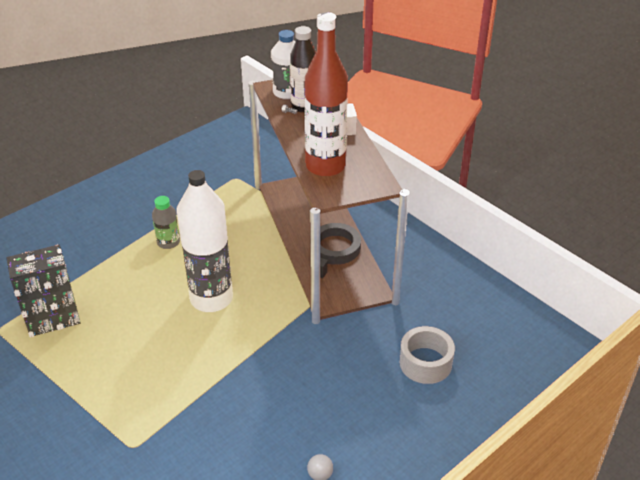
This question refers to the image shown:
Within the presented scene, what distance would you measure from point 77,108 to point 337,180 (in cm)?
227.1

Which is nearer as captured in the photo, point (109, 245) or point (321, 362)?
point (321, 362)

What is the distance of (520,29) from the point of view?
159.25 inches

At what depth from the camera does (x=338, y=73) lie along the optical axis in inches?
57.23

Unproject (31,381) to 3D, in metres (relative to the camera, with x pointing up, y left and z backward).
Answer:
(-0.262, 0.535, -1.579)

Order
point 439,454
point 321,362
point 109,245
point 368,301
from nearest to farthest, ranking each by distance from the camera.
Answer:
1. point 439,454
2. point 321,362
3. point 368,301
4. point 109,245

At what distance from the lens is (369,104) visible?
2715 millimetres

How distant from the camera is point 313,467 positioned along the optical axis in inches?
55.02

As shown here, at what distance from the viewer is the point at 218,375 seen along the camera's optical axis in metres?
1.58

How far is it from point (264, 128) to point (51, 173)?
4.367ft

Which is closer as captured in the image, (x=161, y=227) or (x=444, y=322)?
(x=444, y=322)

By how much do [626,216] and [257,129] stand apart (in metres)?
1.67

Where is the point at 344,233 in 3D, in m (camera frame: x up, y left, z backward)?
(0.014, -0.053, -1.857)

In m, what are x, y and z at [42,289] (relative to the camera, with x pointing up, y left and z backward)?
(-0.093, 0.519, -1.593)

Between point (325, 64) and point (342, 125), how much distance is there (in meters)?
0.12

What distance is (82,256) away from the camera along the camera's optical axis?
1.83 meters

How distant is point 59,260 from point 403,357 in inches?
26.09

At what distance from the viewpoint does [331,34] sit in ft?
4.64

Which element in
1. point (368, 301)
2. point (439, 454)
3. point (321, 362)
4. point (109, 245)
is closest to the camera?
point (439, 454)

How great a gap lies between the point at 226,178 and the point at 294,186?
0.558 feet

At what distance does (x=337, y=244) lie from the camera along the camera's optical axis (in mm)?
1847

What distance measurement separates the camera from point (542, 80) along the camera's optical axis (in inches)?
145.66
